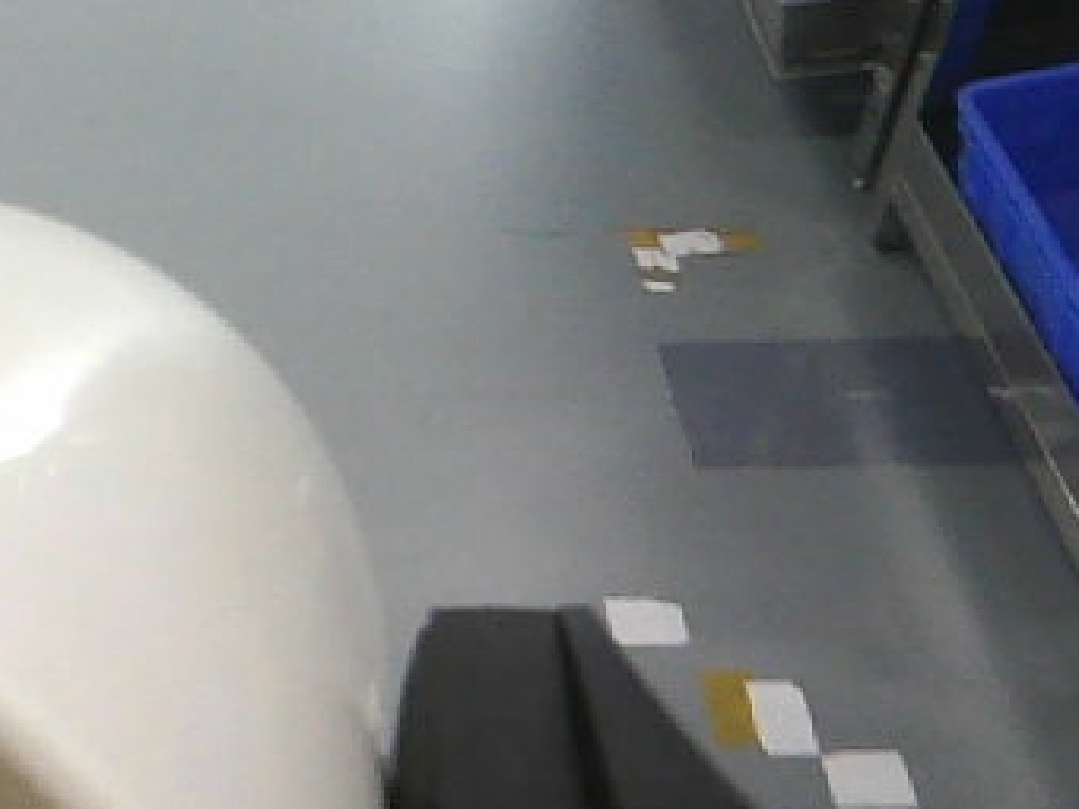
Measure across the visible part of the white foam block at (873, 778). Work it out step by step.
Actual span ~ 6.2 cm
Endpoints: (829, 778), (909, 778)
Span in pixels = 909 - 829 = 80 px
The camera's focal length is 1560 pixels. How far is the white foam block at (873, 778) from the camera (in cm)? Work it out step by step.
Depth = focal length * actual span / span in pixels = 1560 * 6.2 / 80 = 120.9 cm
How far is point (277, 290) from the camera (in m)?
1.61
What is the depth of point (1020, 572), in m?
1.37
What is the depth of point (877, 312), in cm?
161.1
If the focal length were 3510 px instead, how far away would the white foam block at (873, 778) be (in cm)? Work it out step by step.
Depth = focal length * actual span / span in pixels = 3510 * 6.2 / 80 = 272.0 cm
